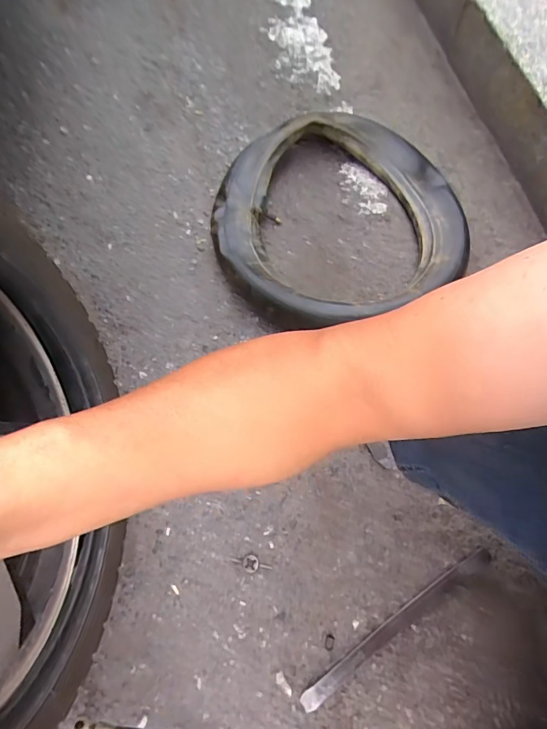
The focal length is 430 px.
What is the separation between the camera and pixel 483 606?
529 mm

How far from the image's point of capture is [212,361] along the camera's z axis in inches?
9.61

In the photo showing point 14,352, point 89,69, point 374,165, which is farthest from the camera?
point 89,69

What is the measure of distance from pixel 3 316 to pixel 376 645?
0.54 metres

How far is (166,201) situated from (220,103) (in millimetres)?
247

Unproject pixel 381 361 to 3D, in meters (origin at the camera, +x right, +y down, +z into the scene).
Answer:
(0.061, -0.002, 0.242)

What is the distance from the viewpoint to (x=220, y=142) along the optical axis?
2.565 ft

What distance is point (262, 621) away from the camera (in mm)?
516

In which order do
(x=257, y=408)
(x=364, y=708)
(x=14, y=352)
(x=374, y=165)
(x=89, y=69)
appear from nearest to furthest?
1. (x=257, y=408)
2. (x=14, y=352)
3. (x=364, y=708)
4. (x=374, y=165)
5. (x=89, y=69)

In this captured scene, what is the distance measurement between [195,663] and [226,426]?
42.9cm

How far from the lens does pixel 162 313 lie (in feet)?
2.17

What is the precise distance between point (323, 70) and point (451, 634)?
97.7cm

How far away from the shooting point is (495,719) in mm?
493

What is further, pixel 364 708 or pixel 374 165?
pixel 374 165

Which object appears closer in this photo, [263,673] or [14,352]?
[14,352]

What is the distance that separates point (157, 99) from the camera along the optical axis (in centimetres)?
82.9

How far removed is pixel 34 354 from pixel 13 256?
0.11m

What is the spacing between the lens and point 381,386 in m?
0.24

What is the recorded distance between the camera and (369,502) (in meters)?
0.57

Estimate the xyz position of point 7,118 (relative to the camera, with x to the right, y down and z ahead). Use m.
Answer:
(-0.509, -0.469, 0.815)

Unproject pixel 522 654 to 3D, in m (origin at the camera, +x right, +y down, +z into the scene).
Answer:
(0.300, 0.349, 0.514)

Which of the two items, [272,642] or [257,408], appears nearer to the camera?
[257,408]

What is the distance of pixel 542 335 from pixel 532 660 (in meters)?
0.52
